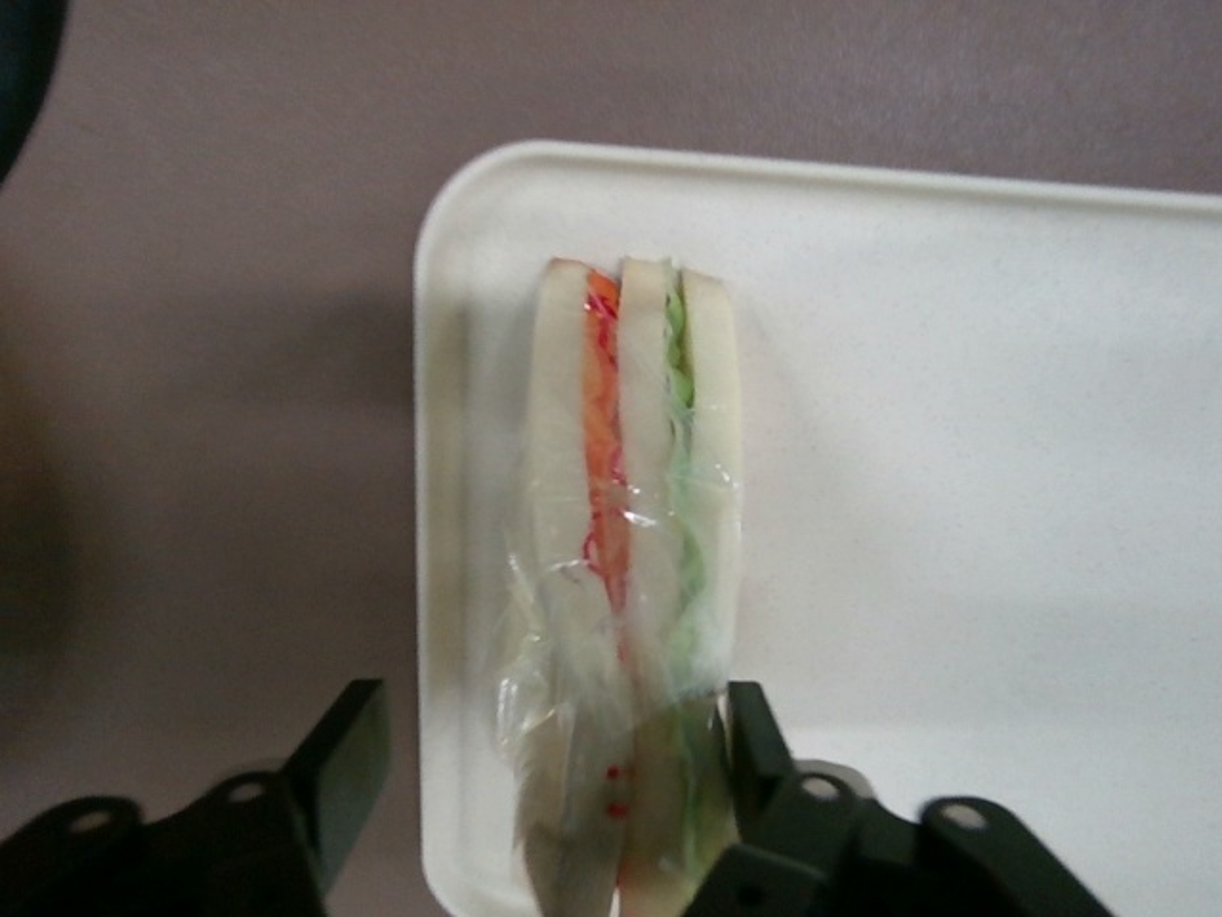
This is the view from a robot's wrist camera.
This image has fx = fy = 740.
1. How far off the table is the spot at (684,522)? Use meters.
0.066 m.
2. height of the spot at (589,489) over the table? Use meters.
0.065 m.
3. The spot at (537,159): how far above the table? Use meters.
0.000 m.
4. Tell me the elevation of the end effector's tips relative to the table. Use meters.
0.070 m.
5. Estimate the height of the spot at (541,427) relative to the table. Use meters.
0.056 m.
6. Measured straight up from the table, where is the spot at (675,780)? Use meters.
0.094 m.
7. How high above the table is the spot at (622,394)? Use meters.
0.050 m.
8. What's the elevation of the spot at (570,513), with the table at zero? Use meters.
0.068 m.
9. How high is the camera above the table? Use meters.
0.207 m.
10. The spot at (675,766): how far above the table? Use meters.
0.093 m.
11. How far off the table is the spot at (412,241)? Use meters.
0.000 m.
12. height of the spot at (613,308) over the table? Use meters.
0.028 m.
